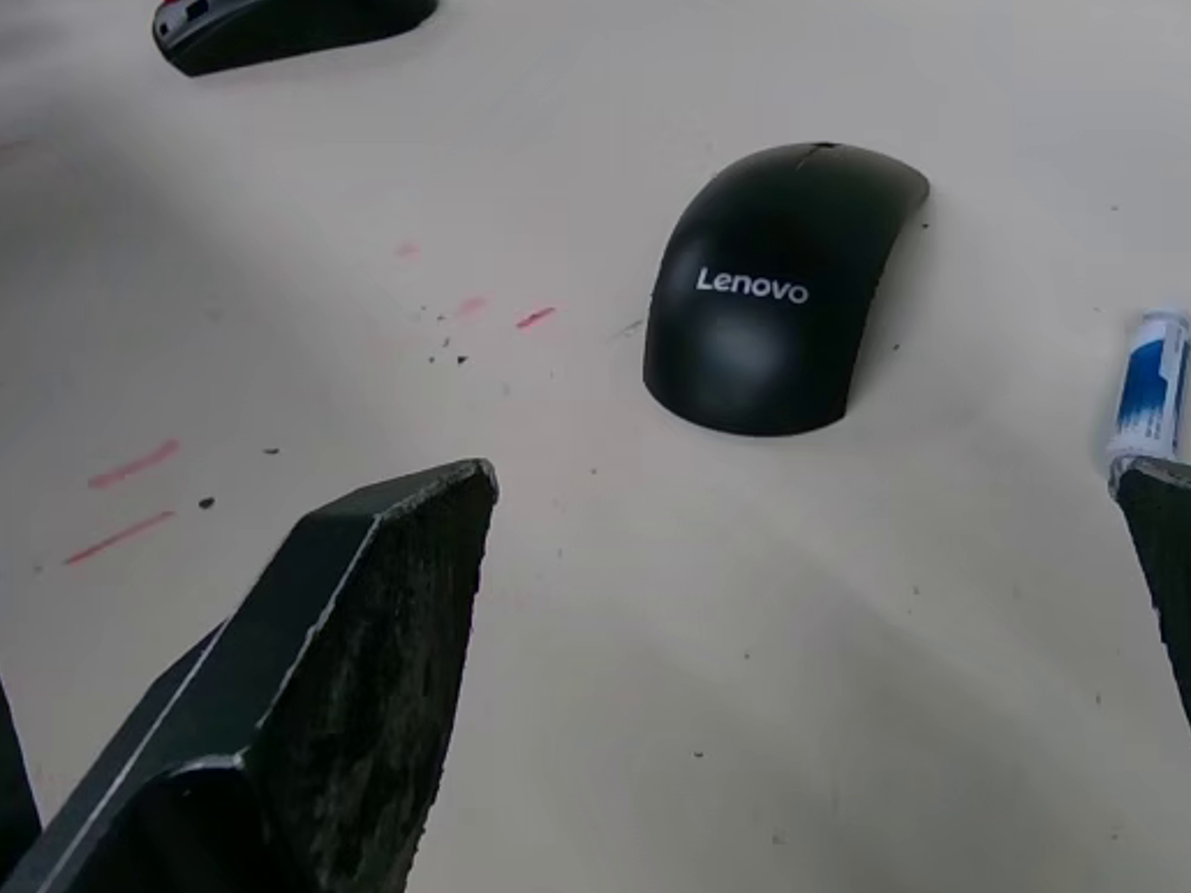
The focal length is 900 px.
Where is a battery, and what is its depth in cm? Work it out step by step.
Pixel: (1150, 403)
Edges: (1125, 385), (1182, 392)
Span in pixels = sqrt((1182 - 1125)^2 + (392 - 385)^2) = 57 px
Actual span ≈ 1.1 cm
Distance from the camera = focal length * actual span / span in pixels = 900 * 1.1 / 57 = 17.4 cm
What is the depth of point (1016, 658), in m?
0.16
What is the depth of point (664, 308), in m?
0.21
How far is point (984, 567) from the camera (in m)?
0.17
